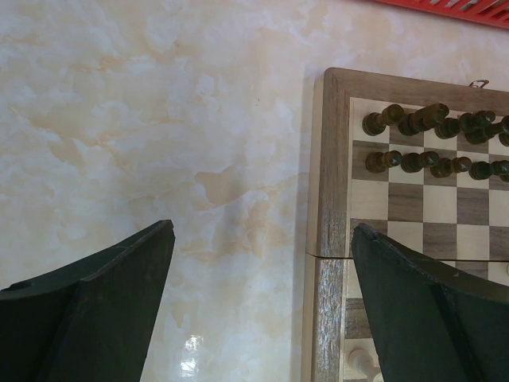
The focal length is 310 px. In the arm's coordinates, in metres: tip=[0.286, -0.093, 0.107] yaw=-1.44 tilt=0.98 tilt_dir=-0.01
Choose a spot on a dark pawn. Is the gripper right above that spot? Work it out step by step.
Dark pawn: pixel (378, 162)
Going straight down, the gripper lands at: (237, 227)
Offset right in the picture ~ 0.097 m
Offset up in the picture ~ 0.047 m
Picture right, in the arm's axes = (cos(yaw), sin(yaw)) = (cos(-1.44), sin(-1.44)) = (0.130, -0.991)
Picture up, in the arm's axes = (-sin(yaw), cos(yaw)) = (0.991, 0.130)
Move = offset right * picture right + offset up * picture up = 0.097 * (0.130, -0.991) + 0.047 * (0.991, 0.130) = (0.059, -0.090) m
Target = tip + move = (0.286, -0.093) + (0.059, -0.090) = (0.345, -0.183) m
Length of the move = sqrt(0.059**2 + (-0.090)**2) = 0.108 m
Lined up (within 0.02 m)? 0.108 >= 0.02, so no
